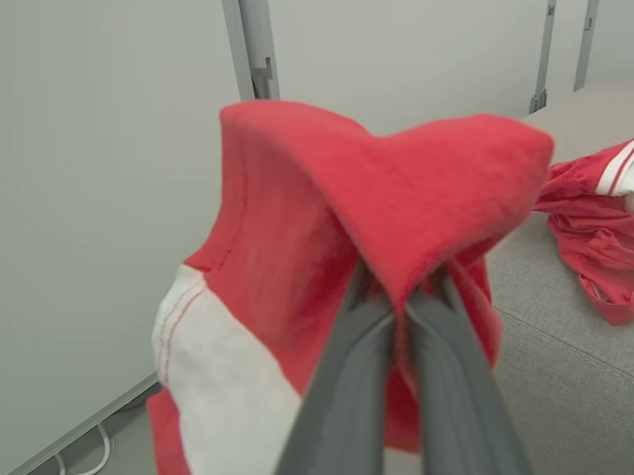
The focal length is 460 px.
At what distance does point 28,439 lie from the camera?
27.20 inches

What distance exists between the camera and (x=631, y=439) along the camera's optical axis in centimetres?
33.9

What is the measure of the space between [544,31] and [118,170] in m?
1.331

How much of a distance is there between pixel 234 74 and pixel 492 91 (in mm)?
839

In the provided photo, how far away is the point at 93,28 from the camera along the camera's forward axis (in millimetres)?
567

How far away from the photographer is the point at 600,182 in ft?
1.233

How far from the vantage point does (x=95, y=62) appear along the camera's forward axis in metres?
0.583

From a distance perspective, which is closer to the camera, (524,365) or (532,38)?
(524,365)

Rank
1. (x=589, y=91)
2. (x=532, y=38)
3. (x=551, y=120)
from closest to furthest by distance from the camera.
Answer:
(x=551, y=120)
(x=589, y=91)
(x=532, y=38)

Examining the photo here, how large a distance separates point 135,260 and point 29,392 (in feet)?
0.676

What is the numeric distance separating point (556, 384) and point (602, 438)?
5.7 cm

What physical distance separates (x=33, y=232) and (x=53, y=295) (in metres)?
0.090

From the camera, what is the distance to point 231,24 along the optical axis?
0.676 metres

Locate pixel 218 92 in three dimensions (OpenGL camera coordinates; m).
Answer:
(-0.143, 0.215, -0.701)

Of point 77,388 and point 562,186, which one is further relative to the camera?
point 77,388

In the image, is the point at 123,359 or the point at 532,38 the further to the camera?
the point at 532,38

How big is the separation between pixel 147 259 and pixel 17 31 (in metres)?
0.325

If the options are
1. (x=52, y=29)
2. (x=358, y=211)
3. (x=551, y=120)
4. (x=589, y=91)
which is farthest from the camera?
(x=589, y=91)

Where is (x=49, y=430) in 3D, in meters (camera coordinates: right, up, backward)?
(-0.360, -0.263, -0.706)

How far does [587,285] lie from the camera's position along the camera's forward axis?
385 mm

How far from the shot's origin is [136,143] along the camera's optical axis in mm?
650

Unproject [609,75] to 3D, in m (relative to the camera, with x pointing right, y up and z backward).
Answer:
(0.928, 0.521, -1.274)

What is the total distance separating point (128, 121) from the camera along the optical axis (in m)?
0.632
